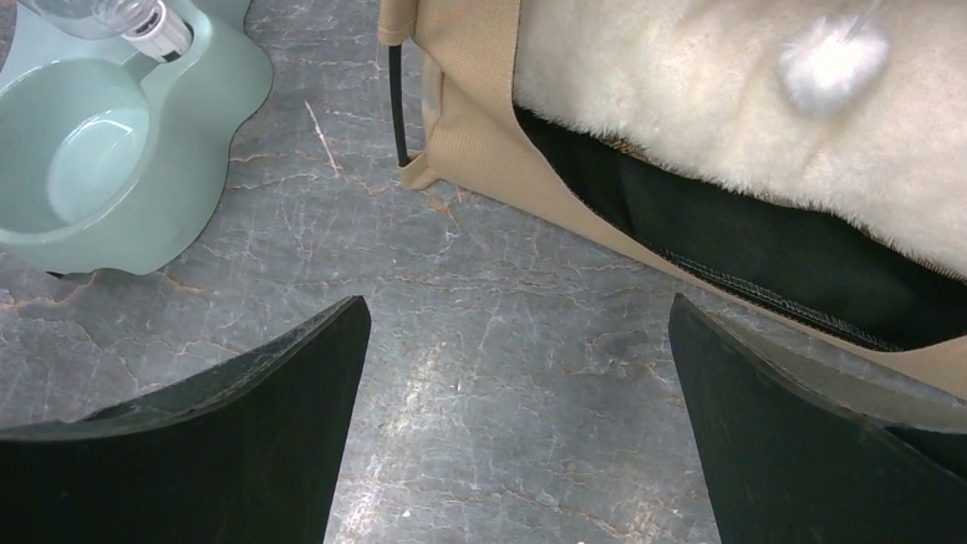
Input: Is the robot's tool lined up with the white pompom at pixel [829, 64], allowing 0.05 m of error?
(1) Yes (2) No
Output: (2)
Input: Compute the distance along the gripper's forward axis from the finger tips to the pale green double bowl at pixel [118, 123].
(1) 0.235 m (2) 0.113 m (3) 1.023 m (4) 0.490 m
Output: (1)
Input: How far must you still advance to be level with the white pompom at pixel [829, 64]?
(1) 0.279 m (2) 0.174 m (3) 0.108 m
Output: (3)
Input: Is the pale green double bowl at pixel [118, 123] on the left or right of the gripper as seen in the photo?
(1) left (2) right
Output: (1)
